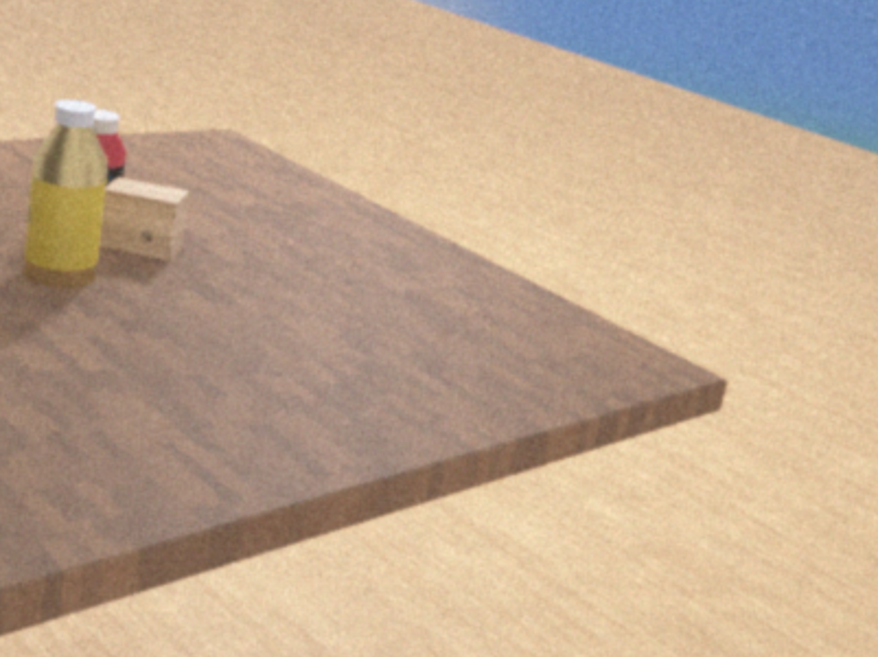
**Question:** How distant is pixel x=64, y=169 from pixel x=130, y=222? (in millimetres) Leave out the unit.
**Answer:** 128

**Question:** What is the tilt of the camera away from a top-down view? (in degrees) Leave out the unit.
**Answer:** 68

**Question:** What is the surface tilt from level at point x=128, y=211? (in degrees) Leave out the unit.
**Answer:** 90

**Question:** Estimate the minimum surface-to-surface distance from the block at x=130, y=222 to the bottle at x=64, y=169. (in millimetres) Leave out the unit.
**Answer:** 48

